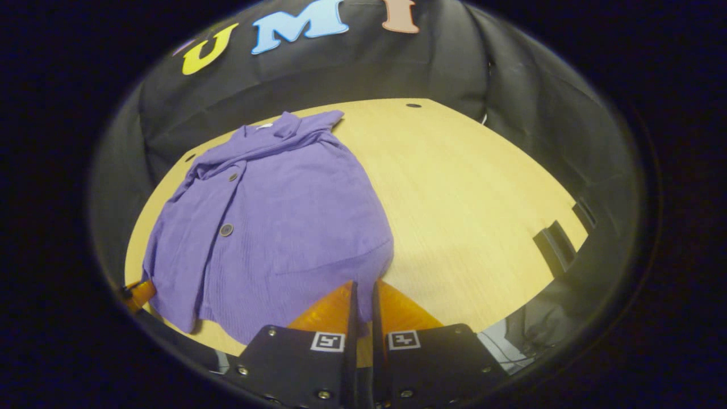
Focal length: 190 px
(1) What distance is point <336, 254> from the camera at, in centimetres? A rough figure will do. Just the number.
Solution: 17
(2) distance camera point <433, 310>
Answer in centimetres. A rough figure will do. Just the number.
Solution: 13
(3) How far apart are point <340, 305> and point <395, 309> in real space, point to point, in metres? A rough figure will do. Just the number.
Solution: 0.03
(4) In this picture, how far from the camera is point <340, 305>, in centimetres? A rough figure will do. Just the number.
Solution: 10
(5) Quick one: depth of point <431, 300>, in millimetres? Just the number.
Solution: 133
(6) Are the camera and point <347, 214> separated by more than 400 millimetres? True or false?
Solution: false
